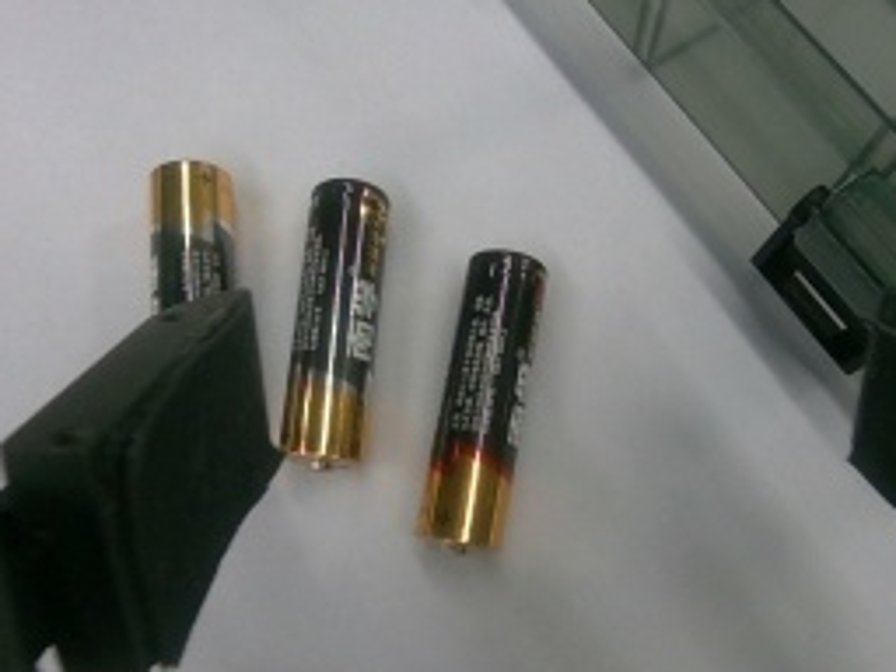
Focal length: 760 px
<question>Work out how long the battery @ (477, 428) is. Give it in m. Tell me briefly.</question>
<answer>I'd say 0.049 m.</answer>
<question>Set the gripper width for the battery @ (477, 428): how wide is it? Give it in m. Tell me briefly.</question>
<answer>It measures about 0.013 m.</answer>
